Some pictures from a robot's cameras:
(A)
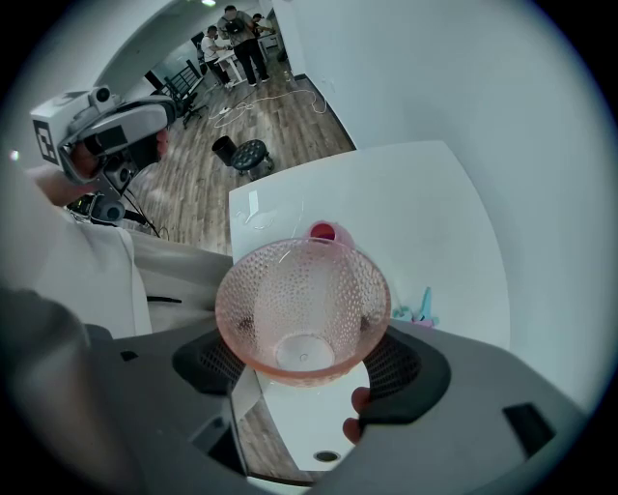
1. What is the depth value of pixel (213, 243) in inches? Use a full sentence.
Pixel (213, 243) appears at a camera distance of 48.8 in.
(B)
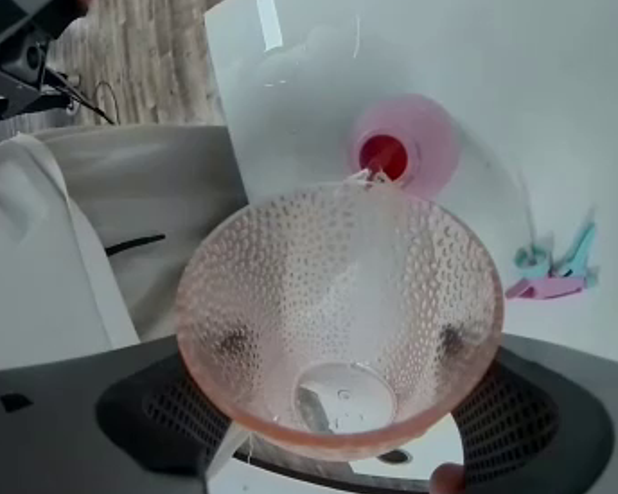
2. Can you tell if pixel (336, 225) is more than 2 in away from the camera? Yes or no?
Yes
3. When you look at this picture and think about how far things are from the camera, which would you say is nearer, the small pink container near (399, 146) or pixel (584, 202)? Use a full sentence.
When the small pink container near (399, 146) and pixel (584, 202) are compared by distance to the camera, the closer is the small pink container near (399, 146).
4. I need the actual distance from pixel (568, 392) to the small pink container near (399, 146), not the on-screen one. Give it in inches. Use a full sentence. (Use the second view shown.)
Pixel (568, 392) and the small pink container near (399, 146) sit about 3.8 in from each other.
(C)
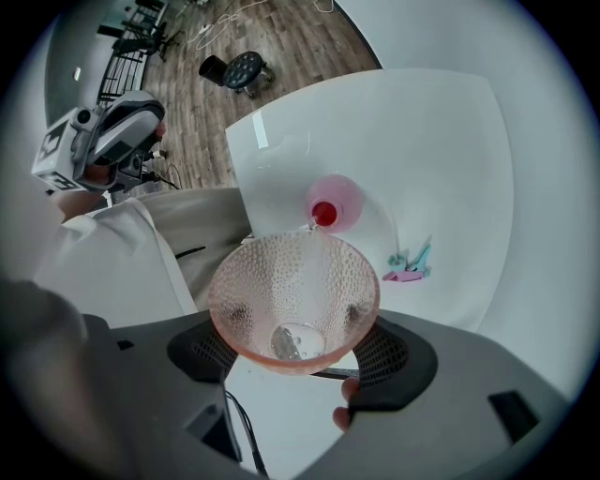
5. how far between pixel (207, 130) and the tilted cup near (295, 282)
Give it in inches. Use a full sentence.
Going straight from pixel (207, 130) to the tilted cup near (295, 282) covers 68.4 in.
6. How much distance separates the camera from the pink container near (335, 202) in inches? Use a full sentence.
From the viewpoint of this photo, the pink container near (335, 202) is 4.2 in away.
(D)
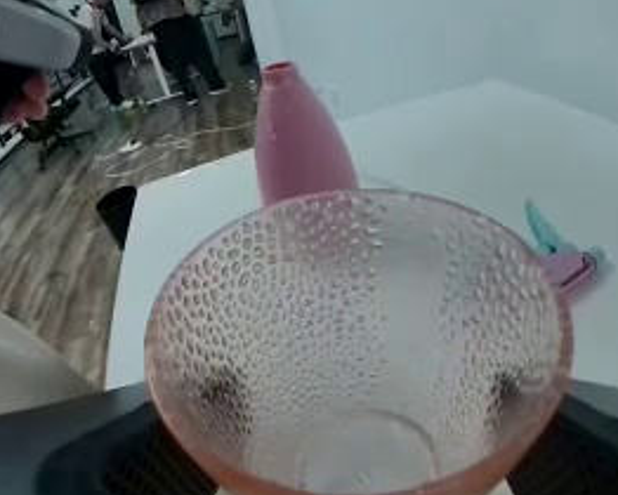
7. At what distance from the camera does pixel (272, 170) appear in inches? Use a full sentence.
The distance between the lens and pixel (272, 170) is 10.4 in.
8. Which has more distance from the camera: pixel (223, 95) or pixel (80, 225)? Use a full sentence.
Of pixel (80, 225) and pixel (223, 95), the more remote from the camera is pixel (223, 95).
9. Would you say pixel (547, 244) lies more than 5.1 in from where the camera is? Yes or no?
Yes
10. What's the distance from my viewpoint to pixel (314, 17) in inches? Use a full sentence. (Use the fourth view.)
In camera coordinates, pixel (314, 17) has a depth of 62.9 in.
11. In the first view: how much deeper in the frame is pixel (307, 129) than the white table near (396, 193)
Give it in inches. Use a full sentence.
Measured from the camera, pixel (307, 129) sits behind the white table near (396, 193) by 41.5 in.
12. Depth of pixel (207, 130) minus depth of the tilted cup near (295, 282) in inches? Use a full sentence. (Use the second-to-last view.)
The extra depth of pixel (207, 130) over the tilted cup near (295, 282) is 38.6 in.
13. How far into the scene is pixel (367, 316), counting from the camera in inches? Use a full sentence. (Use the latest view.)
Pixel (367, 316) appears at a camera distance of 4.1 in.
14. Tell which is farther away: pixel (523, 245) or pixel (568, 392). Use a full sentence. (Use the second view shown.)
Between pixel (523, 245) and pixel (568, 392), the greater distance from the camera belongs to pixel (523, 245).
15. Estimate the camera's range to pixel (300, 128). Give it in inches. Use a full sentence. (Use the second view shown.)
The z-distance from the camera to pixel (300, 128) is 10.3 in.
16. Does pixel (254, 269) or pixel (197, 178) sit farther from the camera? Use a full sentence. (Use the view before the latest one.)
Between pixel (197, 178) and pixel (254, 269), the one that lies farther from the camera is pixel (197, 178).
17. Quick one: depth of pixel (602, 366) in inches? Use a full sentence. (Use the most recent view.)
From the look of it, pixel (602, 366) is 6.5 in from the camera.
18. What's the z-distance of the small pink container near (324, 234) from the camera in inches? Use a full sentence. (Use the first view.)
The distance from the camera to the small pink container near (324, 234) is 4.9 in.
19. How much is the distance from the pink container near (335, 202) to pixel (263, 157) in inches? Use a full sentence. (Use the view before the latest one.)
The segment joining the pink container near (335, 202) and pixel (263, 157) has a length of 8.6 in.
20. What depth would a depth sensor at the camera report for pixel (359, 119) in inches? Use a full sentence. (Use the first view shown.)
Measured from the camera, pixel (359, 119) is 31.0 in away.
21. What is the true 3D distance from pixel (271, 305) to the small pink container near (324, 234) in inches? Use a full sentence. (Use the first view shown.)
The distance from pixel (271, 305) to the small pink container near (324, 234) is 2.8 in.
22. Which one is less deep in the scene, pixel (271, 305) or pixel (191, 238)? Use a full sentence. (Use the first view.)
Of pixel (271, 305) and pixel (191, 238), the shallower in depth is pixel (271, 305).
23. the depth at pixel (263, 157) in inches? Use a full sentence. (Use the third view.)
The range from the camera to pixel (263, 157) is 10.0 in.
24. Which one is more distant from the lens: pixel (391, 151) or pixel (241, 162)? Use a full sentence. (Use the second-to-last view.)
Comparing pixel (241, 162) and pixel (391, 151), the more distant object is pixel (241, 162).
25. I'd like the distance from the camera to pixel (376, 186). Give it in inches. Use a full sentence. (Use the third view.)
The camera sees pixel (376, 186) at a depth of 8.3 in.
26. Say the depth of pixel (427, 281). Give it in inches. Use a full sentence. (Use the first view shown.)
In camera coordinates, pixel (427, 281) has a depth of 8.6 in.
